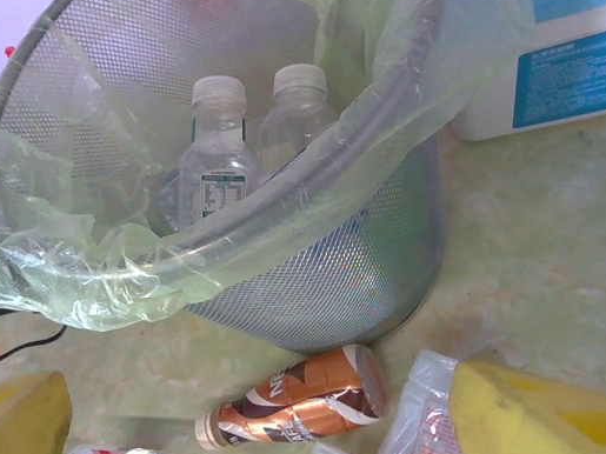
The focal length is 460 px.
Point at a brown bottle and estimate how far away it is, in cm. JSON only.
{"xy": [300, 402], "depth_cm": 34.0}
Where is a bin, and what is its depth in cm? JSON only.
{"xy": [341, 279], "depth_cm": 25.7}
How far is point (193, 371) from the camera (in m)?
0.45
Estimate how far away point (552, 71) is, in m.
0.34
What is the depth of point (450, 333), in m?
0.37
